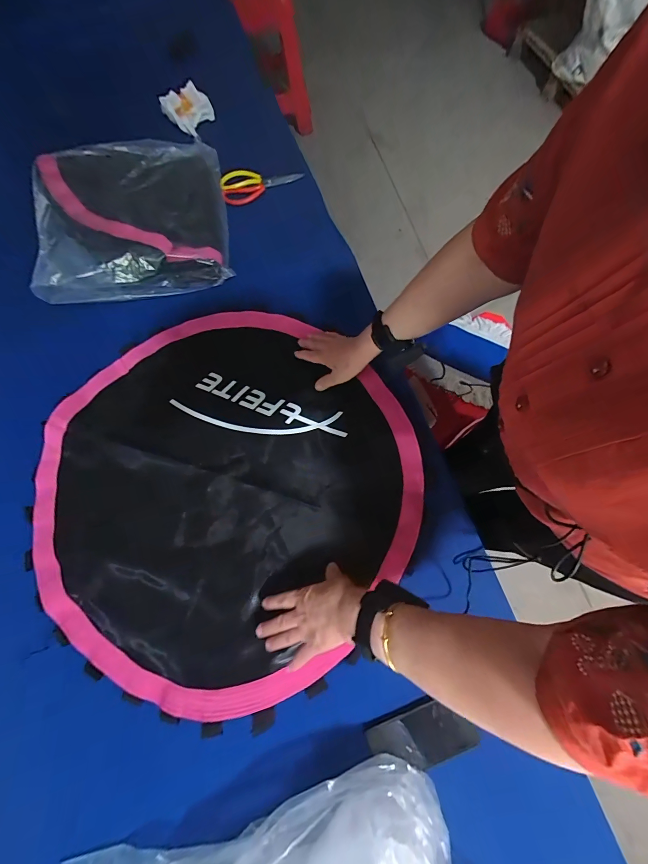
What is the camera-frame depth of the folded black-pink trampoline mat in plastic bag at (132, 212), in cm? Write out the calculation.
Edges: (34, 219), (227, 219)
True size across the line of sight: about 43.0 cm
Size in the image = 227 - 34 = 193 px
Focal length: about 330 px
Distance from the camera = focal length * true size / size in the image = 330 * 43.0 / 193 = 73.5 cm
